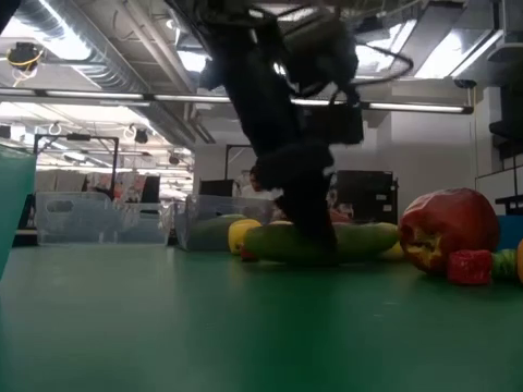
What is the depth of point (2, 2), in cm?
38.6
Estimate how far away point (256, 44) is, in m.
0.386
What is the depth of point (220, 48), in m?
0.352
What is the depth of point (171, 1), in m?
0.366
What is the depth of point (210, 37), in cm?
34.2
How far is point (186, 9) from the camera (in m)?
0.346
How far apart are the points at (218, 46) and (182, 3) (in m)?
0.057
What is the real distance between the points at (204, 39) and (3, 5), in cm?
24.0
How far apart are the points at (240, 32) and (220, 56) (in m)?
0.035
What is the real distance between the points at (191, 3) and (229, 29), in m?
0.047
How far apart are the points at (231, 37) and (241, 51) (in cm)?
2.1
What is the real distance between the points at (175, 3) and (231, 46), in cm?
7.4
